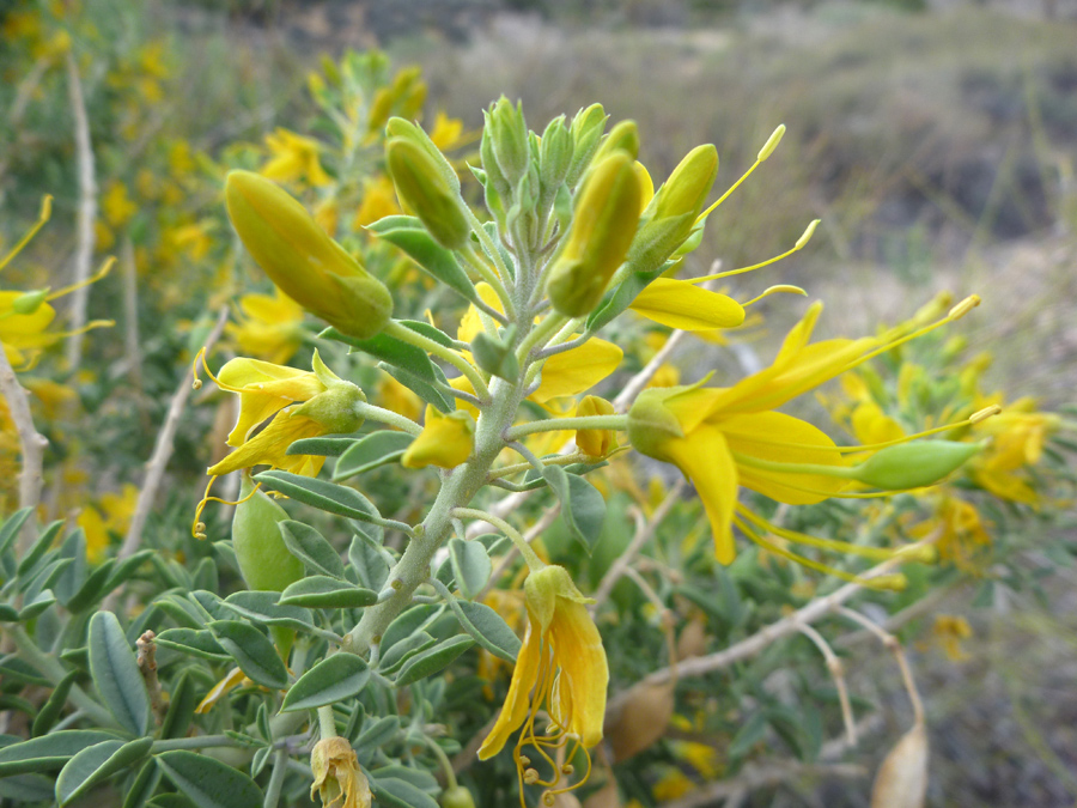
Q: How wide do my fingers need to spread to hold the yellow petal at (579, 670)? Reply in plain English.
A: 4 millimetres, roughly.
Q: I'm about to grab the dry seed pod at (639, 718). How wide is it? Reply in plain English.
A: I'd put it at 7 millimetres.
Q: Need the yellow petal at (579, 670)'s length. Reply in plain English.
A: Roughly 11 millimetres.
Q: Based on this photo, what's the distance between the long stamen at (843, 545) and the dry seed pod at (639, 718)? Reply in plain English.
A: Best guess: 53 millimetres.
